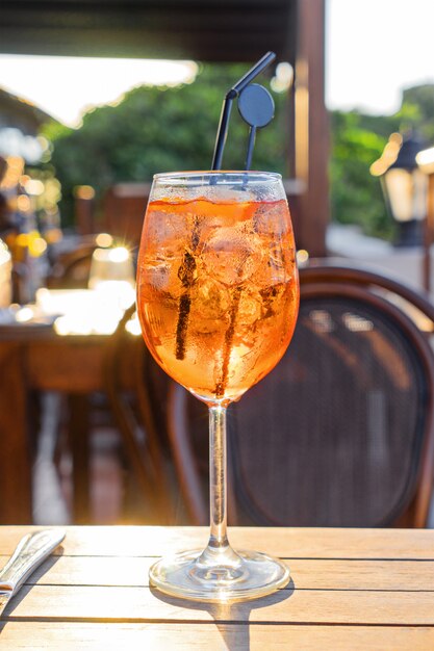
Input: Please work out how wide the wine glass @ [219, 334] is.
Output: About 2.9 inches across.
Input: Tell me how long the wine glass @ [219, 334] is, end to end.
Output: Roughly 8.6 inches at its longest.
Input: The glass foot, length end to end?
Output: About 2.8 inches.
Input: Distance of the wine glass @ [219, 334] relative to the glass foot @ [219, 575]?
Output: Around 4.8 inches, point to point.
